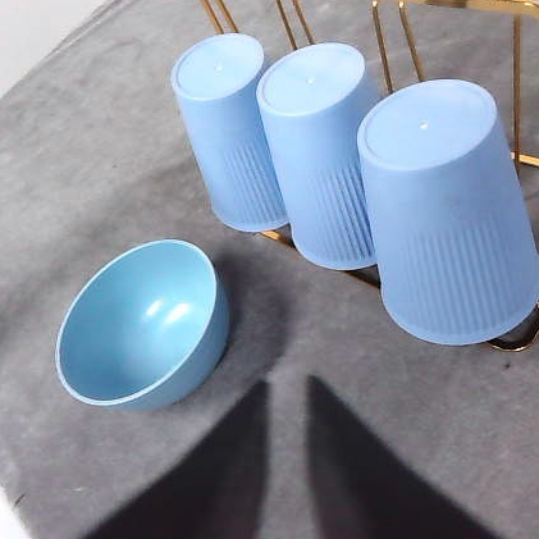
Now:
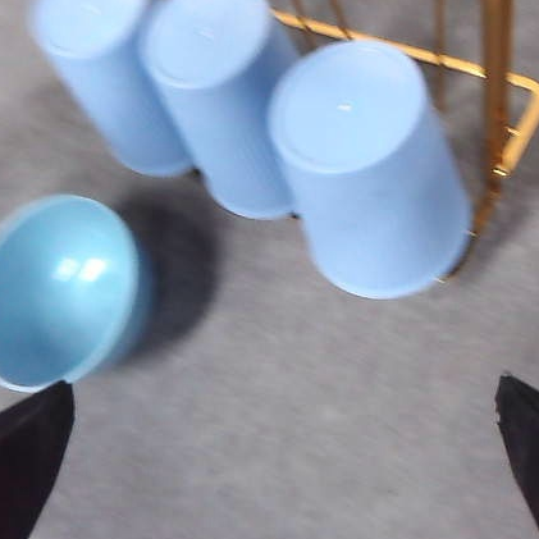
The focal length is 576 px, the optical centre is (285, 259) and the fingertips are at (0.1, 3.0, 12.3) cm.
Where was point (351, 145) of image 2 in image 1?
[426, 150]
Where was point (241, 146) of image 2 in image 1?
[328, 178]
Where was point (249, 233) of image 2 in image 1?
[325, 295]
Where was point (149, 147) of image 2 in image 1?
[247, 201]
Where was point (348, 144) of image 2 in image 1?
[424, 149]
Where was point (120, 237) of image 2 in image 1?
[207, 281]
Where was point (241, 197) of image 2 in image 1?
[321, 242]
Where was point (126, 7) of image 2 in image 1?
[246, 66]
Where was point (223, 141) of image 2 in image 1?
[311, 172]
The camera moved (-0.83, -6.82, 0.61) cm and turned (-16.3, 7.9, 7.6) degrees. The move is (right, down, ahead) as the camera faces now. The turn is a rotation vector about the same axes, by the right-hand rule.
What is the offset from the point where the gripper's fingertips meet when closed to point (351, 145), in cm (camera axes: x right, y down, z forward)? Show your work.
Same point in image 1: (426, 150)
Lens distortion: small
Corrected for the turn = (426, 150) rotated by (16.3, -7.9, -7.6) degrees = (326, -44)
Shift in y = -44 − 145 = -189 px
Pixels from centre = -44 − 259 = -303 px
Depth = (focal length × move down − pixels from centre × move ahead) / shift = (576 × (-6.82) − (-303) × 0.61) / (-189) = (-3928.32 − (-184.83)) / (-189) = -3743.49 / (-189) = 19.8 cm
Right of the camera = (x − centre x) × depth / focal length = (351 − 285) × 19.8 / 576 = 2.3 cm
Down from the camera = (y − centre y) × depth / focal length = (145 − 259) × 19.8 / 576 = -3.9 cm
From the fingertips = (right, down, depth) − fingertips = (2.3, -3.9, 19.8) − (0.1, 3.0, 12.3) = (2.2, -6.9, 7.5) cm
Would closing now pinch that exact spot? no
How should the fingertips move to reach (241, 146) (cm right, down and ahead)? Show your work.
Same point in image 1: (328, 178)
Lens distortion: small
Corrected for the turn = (328, 178) rotated by (16.3, -7.9, -7.6) degrees = (225, -1)
Shift in y = -1 − 146 = -147 px
Pixels from centre = -1 − 259 = -260 px
Depth = (focal length × move down − pixels from centre × move ahead) / shift = (576 × (-6.82) − (-260) × 0.61) / (-147) = (-3928.32 − (-158.6)) / (-147) = -3769.72 / (-147) = 25.6 cm
Right of the camera = (x − centre x) × depth / focal length = (241 − 285) × 25.6 / 576 = -2.0 cm
Down from the camera = (y − centre y) × depth / focal length = (146 − 259) × 25.6 / 576 = -5.0 cm
From the fingertips = (right, down, depth) − fingertips = (-2.0, -5.0, 25.6) − (0.1, 3.0, 12.3) = (-2.1, -8.0, 13.3) cm
Would closing now pinch that exact spot? no
